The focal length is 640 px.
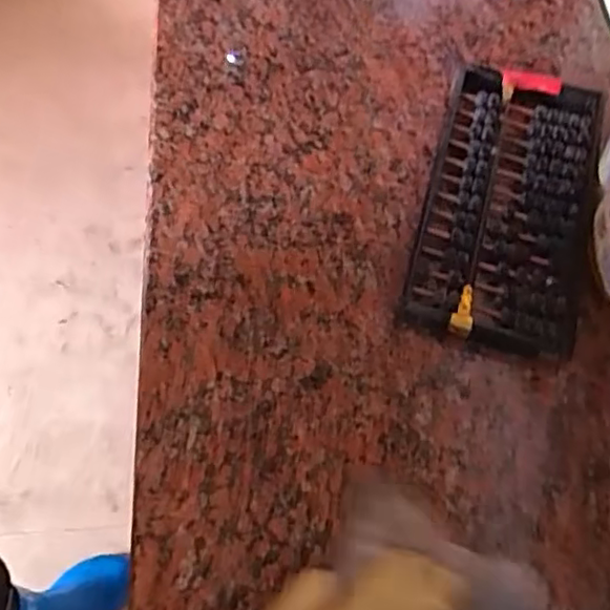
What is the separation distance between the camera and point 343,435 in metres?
0.503

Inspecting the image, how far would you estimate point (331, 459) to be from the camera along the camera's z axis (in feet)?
1.627

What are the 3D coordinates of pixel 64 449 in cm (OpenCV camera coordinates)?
(-41.7, 25.1, 111.0)

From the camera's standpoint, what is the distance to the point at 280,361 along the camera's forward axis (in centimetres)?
52.5

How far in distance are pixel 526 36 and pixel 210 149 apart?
35.2 cm

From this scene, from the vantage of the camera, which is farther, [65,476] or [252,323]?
[65,476]

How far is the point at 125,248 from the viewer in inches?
49.39

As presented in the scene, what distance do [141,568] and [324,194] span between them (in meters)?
0.345

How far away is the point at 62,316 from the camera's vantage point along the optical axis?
48.35 inches

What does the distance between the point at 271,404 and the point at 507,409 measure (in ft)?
0.607

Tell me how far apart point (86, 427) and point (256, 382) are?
0.712 metres

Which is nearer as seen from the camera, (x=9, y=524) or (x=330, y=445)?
(x=330, y=445)

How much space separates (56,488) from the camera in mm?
1092

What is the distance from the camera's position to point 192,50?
662 millimetres

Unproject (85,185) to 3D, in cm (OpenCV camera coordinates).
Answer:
(-53.1, -29.0, 152.9)

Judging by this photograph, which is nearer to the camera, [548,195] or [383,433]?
[383,433]

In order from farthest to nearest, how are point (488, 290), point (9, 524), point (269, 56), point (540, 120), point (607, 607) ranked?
point (9, 524), point (269, 56), point (540, 120), point (488, 290), point (607, 607)

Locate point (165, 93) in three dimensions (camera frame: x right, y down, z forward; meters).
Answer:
(-0.141, -0.213, 0.638)

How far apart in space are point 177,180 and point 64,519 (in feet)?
2.407

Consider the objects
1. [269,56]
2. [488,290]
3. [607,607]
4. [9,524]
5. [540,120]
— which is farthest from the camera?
[9,524]

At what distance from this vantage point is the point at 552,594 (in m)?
0.457

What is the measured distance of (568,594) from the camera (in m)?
0.456

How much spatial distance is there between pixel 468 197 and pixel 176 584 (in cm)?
38.6
